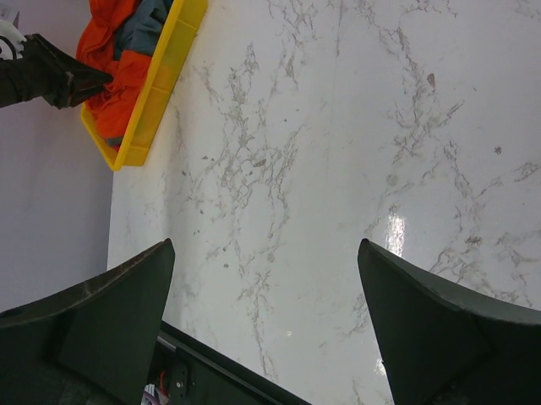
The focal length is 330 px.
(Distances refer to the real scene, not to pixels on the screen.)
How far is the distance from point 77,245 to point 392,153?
75.9 cm

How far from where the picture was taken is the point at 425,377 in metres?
0.09

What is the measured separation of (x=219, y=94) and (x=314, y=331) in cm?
38.8

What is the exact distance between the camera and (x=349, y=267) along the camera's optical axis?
0.38m

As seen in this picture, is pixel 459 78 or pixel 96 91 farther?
pixel 96 91

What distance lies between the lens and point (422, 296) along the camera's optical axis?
0.09m

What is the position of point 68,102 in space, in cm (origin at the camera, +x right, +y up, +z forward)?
(-32.5, 16.4, 53.2)

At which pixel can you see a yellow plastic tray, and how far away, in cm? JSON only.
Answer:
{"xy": [162, 80], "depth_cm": 59.9}

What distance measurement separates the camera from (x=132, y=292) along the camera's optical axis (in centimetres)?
10.6

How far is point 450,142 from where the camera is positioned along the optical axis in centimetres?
31.6

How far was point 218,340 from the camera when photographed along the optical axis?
1.711 ft

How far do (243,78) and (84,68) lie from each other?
0.27 m

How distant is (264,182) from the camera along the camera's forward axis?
0.47m

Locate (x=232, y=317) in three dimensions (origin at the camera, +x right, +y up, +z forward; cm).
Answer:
(-5.6, -17.5, 50.3)

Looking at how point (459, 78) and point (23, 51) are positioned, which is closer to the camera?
point (459, 78)

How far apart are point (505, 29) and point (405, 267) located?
0.30 m

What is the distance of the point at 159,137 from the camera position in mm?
656

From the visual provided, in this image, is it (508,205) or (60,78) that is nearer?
(508,205)
